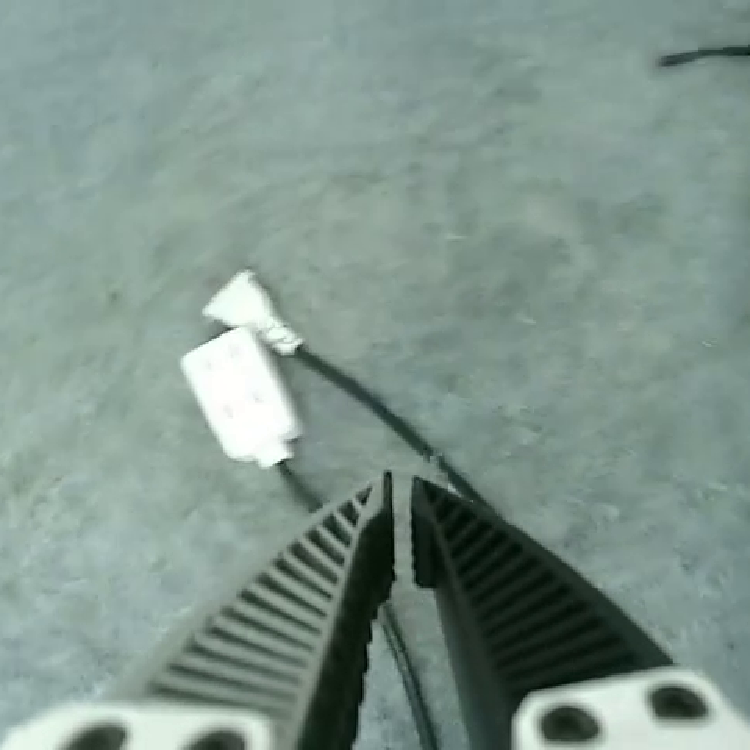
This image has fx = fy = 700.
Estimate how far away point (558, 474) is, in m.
0.29
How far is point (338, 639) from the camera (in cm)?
8.7
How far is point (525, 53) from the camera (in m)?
0.33
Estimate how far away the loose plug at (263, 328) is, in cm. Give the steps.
Actual size ≈ 4.3 cm
Edges: (222, 287), (289, 354)
Size in pixels = √((289 - 222)² + (354 - 287)²) = 95 px
Depth = focal length · actual size / size in pixels = 700 · 4.3 / 95 = 31.7 cm
